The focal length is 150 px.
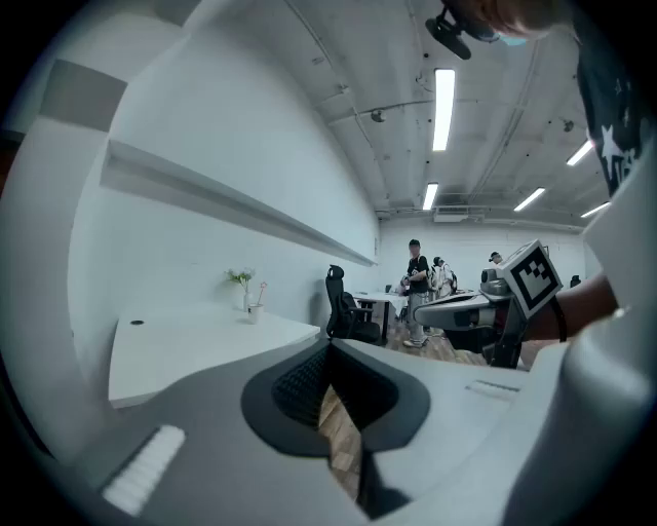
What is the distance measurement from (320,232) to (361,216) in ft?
5.739

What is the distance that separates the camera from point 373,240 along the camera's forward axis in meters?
3.927

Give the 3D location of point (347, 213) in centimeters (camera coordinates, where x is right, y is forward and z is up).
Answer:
(30.1, 233.2, 76.0)

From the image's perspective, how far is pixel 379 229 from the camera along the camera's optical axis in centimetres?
480.1

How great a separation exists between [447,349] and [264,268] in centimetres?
254.6

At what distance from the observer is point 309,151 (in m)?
1.410

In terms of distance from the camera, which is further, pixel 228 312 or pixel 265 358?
pixel 228 312

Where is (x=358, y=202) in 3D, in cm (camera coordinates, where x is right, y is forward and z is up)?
(59.8, 288.4, 115.6)

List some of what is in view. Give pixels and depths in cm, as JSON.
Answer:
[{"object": "cup", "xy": [254, 313], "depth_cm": 71.3}]

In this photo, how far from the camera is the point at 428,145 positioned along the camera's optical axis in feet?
6.835

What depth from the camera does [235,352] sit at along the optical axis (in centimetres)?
42.9

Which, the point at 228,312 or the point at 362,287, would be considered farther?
the point at 362,287

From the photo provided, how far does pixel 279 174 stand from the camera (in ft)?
3.507

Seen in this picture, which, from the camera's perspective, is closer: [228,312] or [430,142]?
[228,312]

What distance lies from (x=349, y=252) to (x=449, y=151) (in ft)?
9.197

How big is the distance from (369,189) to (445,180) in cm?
188.9

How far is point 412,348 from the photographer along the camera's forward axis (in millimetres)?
1858

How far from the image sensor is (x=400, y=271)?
14.282ft
